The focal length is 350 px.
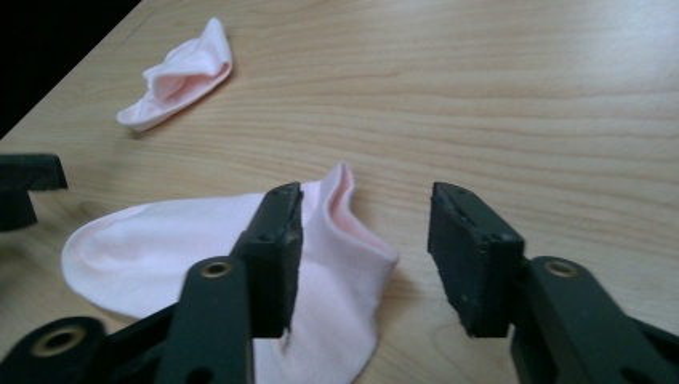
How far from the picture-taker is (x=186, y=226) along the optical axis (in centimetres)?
17.8

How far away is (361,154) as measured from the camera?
174 mm

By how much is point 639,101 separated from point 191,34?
1.217 feet

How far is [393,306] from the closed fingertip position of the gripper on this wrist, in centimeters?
4.0

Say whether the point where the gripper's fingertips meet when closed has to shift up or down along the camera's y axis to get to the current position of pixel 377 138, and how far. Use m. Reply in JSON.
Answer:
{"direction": "up", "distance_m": 0.033}

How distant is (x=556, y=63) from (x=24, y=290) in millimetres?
332

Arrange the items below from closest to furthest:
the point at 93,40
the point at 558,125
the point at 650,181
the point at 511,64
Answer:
1. the point at 650,181
2. the point at 558,125
3. the point at 511,64
4. the point at 93,40

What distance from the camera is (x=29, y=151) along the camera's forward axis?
35.0 centimetres

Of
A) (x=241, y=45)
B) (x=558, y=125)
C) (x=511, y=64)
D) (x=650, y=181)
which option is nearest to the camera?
(x=650, y=181)

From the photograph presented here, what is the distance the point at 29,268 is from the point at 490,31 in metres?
0.326

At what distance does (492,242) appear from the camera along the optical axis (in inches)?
2.73

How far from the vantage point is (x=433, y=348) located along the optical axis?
0.115 meters

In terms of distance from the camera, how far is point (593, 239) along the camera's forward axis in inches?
4.49

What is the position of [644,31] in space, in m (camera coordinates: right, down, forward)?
(0.133, -0.070, 0.151)

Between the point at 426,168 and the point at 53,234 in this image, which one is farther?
the point at 53,234

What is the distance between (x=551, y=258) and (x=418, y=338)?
62mm

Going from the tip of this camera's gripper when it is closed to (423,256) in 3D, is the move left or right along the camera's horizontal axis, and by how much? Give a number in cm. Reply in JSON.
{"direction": "right", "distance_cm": 2.4}

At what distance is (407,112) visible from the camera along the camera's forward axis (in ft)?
0.583

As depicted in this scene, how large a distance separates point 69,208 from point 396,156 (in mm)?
246

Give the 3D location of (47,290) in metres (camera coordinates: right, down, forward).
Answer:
(-0.180, 0.061, 0.213)

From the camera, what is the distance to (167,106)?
0.269m

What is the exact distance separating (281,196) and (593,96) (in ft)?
0.451

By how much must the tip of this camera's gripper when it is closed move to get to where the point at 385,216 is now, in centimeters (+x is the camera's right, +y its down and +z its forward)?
(1.1, 0.4, 3.7)

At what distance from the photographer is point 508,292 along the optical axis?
0.237 feet

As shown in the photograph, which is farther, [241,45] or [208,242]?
[241,45]

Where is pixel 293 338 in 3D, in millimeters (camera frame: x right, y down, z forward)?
(-17, 55, 130)
